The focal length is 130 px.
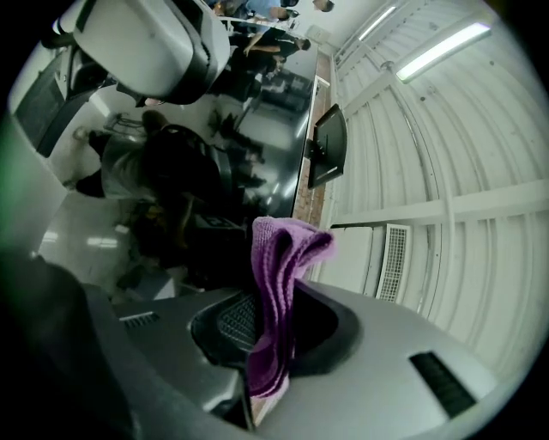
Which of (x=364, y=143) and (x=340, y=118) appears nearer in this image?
(x=340, y=118)

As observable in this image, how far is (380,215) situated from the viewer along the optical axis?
2.824ft

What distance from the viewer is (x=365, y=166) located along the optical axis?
1325mm

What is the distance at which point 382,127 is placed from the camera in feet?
3.725

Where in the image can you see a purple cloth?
(276,258)

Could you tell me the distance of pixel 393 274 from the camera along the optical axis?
0.621 m

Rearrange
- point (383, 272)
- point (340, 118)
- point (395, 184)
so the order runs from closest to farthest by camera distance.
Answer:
point (340, 118), point (383, 272), point (395, 184)

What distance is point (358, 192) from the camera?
135.8 cm

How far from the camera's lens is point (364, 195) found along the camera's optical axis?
126.9 cm

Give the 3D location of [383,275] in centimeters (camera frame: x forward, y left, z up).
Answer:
(65.1, -66.5, -36.7)

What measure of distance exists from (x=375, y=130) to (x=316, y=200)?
1.236 meters

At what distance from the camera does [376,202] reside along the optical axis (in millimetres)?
1119

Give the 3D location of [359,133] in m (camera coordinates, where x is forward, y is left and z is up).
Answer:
(1.492, -1.158, 1.208)

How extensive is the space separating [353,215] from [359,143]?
1.142 metres

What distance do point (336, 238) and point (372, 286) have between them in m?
0.496

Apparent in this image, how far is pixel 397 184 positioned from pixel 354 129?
4.121 feet

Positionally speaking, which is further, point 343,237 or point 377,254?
point 343,237

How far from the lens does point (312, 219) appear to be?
1.448 meters
